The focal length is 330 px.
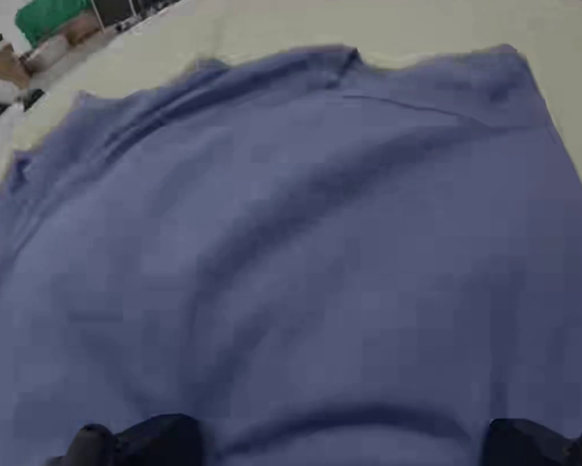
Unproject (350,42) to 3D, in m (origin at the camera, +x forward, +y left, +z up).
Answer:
(0.235, -0.042, 0.155)

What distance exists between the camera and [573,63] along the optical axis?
0.632ft

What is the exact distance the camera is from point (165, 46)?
34.3 cm

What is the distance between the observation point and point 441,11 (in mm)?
279

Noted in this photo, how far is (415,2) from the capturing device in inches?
11.95

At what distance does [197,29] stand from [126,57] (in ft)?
0.362

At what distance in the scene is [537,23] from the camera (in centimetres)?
26.0

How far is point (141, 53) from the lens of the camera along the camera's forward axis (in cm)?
35.9

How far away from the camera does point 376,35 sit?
0.787ft

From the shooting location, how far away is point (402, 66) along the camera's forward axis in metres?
0.201

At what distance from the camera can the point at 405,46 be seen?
8.67 inches

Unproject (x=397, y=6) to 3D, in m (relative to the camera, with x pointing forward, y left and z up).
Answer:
(0.294, -0.105, 0.254)

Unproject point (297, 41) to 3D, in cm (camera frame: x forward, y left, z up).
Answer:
(25.3, 0.0, 16.4)
